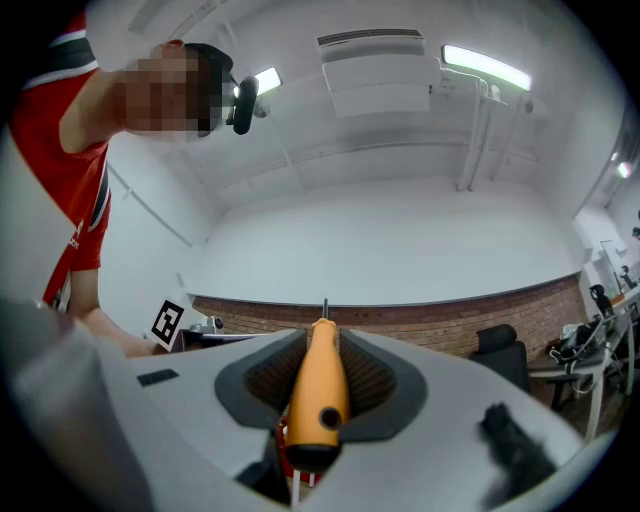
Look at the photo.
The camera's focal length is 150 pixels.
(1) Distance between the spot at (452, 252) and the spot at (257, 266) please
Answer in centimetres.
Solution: 204.0 cm
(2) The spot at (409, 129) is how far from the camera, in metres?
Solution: 1.473 m
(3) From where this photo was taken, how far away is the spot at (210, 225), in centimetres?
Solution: 246.8 cm
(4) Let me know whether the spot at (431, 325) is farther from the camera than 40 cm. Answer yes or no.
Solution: yes
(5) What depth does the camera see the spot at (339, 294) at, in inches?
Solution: 49.2 in
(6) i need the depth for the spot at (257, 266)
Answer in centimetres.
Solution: 166.6 cm
